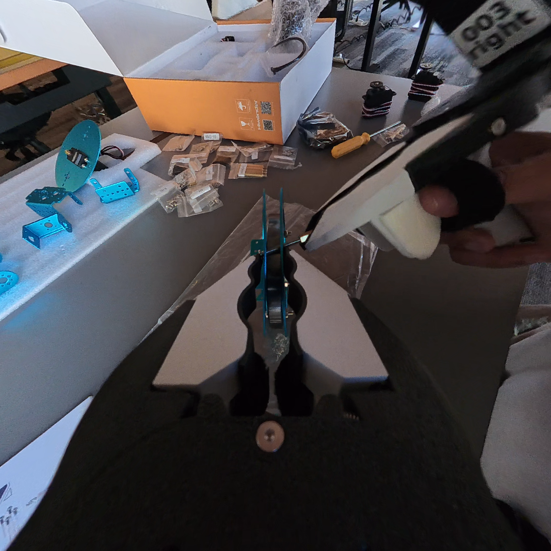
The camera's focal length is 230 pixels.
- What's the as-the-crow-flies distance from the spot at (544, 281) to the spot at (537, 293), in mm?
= 83
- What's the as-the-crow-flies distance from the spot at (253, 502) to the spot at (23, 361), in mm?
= 315
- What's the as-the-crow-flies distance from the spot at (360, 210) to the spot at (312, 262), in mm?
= 142
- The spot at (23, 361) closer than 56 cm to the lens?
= yep
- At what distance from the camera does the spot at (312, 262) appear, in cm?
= 26.5
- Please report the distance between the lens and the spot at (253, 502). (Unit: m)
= 0.041
